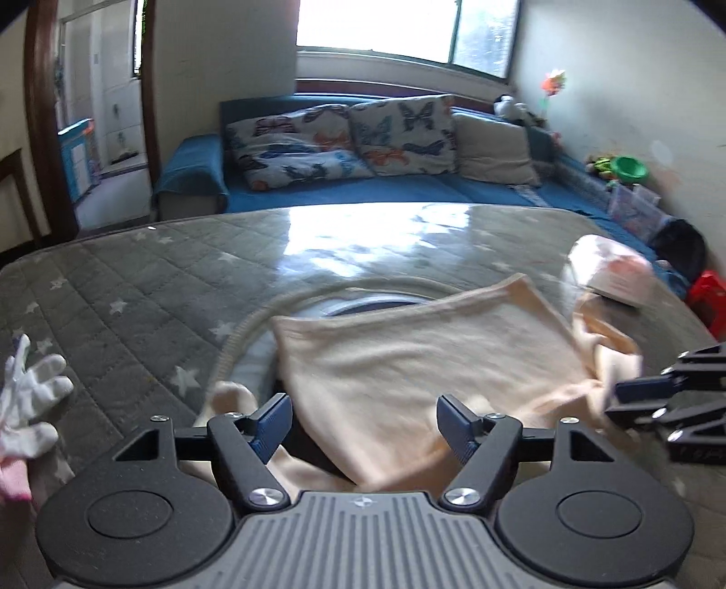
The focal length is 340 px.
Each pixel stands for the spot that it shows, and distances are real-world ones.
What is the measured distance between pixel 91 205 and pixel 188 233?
2.681 m

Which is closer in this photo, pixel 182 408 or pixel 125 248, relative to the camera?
pixel 182 408

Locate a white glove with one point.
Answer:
(27, 408)

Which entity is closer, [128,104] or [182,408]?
[182,408]

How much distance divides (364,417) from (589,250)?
39.3 cm

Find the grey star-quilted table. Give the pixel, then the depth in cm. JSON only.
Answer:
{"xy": [135, 290], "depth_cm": 30.2}

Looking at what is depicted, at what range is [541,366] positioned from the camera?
27.6 centimetres

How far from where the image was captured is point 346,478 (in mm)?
197

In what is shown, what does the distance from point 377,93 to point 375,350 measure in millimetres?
2135

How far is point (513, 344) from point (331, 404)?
7.18 inches

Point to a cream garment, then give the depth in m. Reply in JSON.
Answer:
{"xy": [421, 362], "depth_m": 0.277}

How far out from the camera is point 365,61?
194.3cm

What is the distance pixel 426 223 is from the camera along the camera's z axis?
1.560ft

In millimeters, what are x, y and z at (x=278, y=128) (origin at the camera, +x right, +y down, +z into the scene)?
(-417, -907, 1389)

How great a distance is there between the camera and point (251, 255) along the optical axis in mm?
368

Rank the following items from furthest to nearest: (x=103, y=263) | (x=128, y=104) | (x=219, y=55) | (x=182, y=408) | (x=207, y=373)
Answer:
(x=128, y=104)
(x=219, y=55)
(x=103, y=263)
(x=207, y=373)
(x=182, y=408)

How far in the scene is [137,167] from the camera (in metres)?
2.598

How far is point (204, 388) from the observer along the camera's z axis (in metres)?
0.232

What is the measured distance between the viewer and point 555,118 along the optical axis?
2.074m

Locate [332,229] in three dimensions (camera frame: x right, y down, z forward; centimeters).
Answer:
(-4.3, -11.6, 42.8)
